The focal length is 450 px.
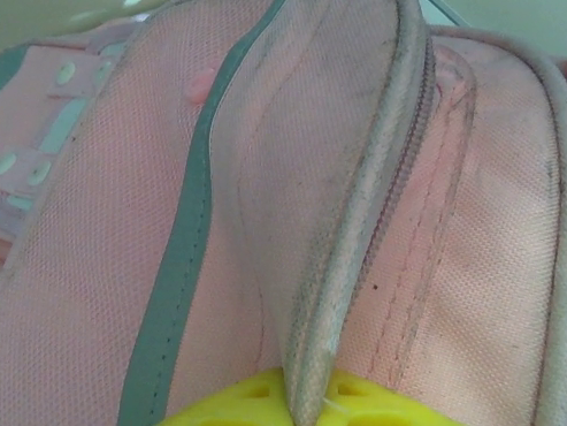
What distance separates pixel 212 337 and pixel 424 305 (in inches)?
2.07

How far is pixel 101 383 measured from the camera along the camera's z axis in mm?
120

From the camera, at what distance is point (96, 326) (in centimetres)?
12.6

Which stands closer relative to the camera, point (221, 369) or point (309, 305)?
point (309, 305)

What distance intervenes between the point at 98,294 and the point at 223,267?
41 mm

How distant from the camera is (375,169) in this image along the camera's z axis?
0.080m

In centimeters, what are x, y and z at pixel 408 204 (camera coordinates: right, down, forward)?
(2.7, -0.2, 9.6)

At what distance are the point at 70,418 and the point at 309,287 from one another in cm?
8.2

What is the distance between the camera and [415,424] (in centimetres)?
6.7

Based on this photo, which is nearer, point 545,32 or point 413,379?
point 413,379

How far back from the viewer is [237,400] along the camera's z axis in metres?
0.076

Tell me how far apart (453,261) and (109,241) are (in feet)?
0.318

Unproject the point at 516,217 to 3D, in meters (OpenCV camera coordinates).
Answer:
(0.050, 0.001, 0.095)

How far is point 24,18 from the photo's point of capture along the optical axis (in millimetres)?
395

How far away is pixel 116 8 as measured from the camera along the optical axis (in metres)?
0.443

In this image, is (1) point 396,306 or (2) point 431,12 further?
(2) point 431,12

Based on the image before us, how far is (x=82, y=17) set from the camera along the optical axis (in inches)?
16.84
